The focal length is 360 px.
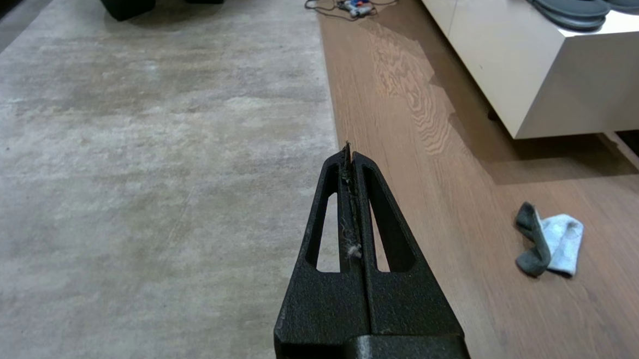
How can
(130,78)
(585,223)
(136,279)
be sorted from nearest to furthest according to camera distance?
(136,279)
(585,223)
(130,78)

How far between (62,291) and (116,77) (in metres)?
0.911

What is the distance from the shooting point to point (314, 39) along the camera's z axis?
156.0 cm

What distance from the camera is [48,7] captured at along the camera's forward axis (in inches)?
72.49

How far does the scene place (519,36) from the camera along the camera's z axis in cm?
88.4

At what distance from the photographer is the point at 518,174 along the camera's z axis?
101.2 centimetres

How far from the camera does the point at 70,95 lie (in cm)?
131.6

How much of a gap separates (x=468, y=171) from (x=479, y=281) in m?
0.347

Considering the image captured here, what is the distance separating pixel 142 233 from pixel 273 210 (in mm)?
343

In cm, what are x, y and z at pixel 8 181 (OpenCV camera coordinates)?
(-92.5, 0.8, 103.5)

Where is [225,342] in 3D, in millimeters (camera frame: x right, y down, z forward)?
(-196, 340, 731)

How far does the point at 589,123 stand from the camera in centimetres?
93.9

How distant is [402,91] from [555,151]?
0.527m

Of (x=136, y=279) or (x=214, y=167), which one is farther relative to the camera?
(x=214, y=167)

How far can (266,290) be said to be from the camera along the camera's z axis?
0.802 m

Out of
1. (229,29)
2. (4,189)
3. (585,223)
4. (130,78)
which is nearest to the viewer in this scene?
(585,223)

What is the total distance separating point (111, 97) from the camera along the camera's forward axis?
1.301 metres

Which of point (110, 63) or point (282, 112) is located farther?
point (110, 63)

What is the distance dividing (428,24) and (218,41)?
95.7cm

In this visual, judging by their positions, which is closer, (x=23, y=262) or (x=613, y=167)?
(x=23, y=262)

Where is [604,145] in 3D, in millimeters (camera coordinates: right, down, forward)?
(884, -106, 1085)

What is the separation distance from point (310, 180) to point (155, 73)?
2.793ft

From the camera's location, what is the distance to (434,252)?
0.855 metres
